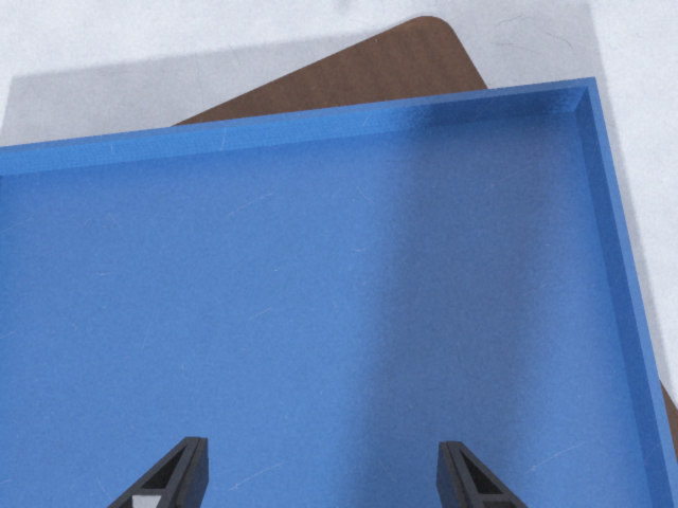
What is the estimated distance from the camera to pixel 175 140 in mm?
300

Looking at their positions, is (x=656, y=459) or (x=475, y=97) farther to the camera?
(x=475, y=97)

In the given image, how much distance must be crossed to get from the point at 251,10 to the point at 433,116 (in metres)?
0.13

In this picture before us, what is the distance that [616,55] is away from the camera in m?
0.31

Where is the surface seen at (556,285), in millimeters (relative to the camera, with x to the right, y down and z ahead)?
(100, 14, 275)

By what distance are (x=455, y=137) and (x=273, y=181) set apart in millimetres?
94

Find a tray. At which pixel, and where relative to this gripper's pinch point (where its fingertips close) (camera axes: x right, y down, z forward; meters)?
[331,307], offset (0.001, -0.033, 0.114)

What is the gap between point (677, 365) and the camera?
264 mm

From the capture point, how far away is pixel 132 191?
314 mm

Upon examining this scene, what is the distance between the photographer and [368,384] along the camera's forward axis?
0.27 meters

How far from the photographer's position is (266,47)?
334 millimetres

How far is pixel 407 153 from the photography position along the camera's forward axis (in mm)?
302

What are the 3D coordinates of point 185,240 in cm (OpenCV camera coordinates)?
(-7.7, -0.7, 30.3)

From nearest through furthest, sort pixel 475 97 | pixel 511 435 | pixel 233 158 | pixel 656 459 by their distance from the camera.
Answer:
pixel 656 459 → pixel 511 435 → pixel 475 97 → pixel 233 158

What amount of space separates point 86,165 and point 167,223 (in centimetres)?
5.9

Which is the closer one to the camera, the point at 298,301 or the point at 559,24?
the point at 298,301

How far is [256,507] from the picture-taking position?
26.4 cm

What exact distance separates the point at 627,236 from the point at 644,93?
92 millimetres
